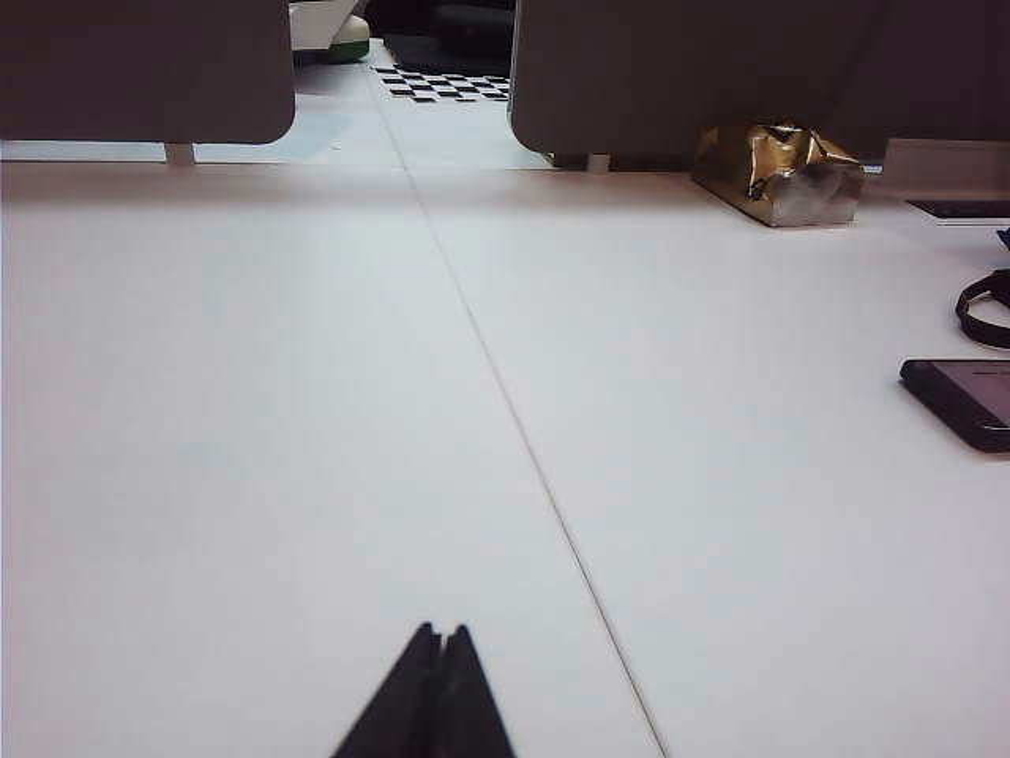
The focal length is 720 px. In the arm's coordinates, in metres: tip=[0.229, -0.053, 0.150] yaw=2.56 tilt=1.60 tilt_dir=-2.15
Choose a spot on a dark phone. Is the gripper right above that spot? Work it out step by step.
Dark phone: pixel (963, 400)
Going straight down, the gripper lands: below the picture
Error right in the picture ≈ 0.265 m
Error up in the picture ≈ 0.285 m
Picture right, in the arm's axes = (cos(yaw), sin(yaw)) = (cos(2.56), sin(2.56)) = (-0.836, 0.549)
Picture up, in the arm's axes = (-sin(yaw), cos(yaw)) = (-0.549, -0.836)
Move = error right × picture right + error up × picture up = 0.265 × (-0.836, 0.549) + 0.285 × (-0.549, -0.836) = (-0.378, -0.093) m
Goal = tip + move = (0.229, -0.053) + (-0.378, -0.093) = (-0.149, -0.146) m
Length of the move = √((-0.378)² + (-0.093)²) = 0.389 m
Lined up (within 0.02 m)? 0.389 ≥ 0.02, so no
